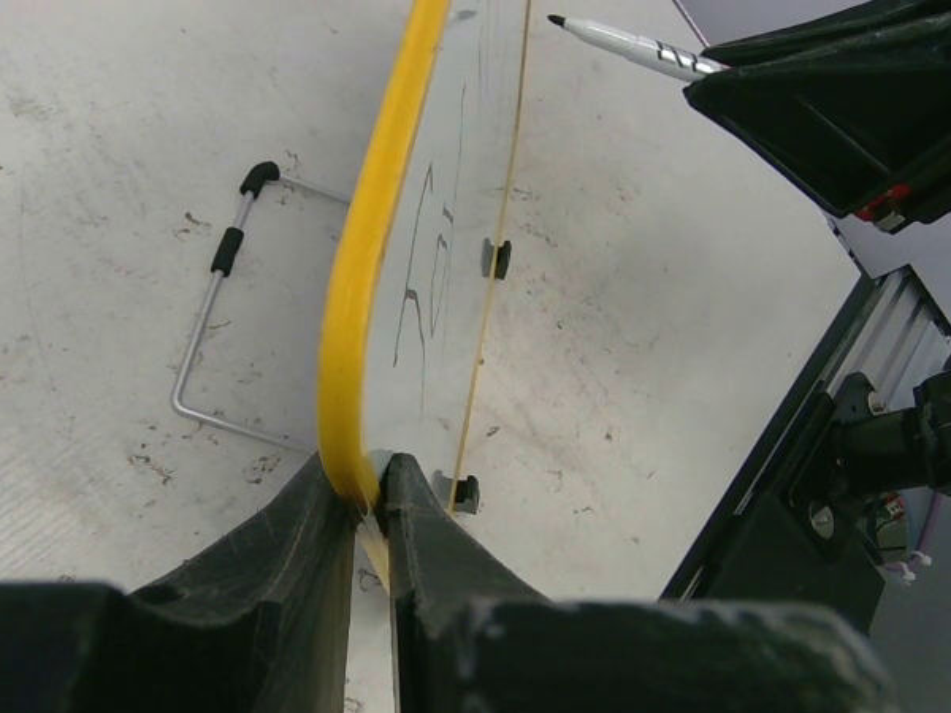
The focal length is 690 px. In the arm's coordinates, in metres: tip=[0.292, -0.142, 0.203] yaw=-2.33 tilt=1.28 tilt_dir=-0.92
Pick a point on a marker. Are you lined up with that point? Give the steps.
Marker: pixel (680, 64)
Spot straight below the gripper: (177, 556)
Gap right in the image ≈ 0.133 m
Gap up in the image ≈ 0.180 m
Image right, in the arm's axes = (cos(yaw), sin(yaw)) = (cos(-2.33), sin(-2.33)) = (-0.688, -0.725)
Image up, in the arm's axes = (-sin(yaw), cos(yaw)) = (0.725, -0.688)
Move = gap right · image right + gap up · image up = 0.133 · (-0.688, -0.725) + 0.180 · (0.725, -0.688) = (0.039, -0.220) m
New position = tip + move = (0.292, -0.142) + (0.039, -0.220) = (0.331, -0.362) m
Distance to move = √(0.039² + (-0.220)²) = 0.223 m
Lined up (within 0.02 m)? 0.223 ≥ 0.02, so no
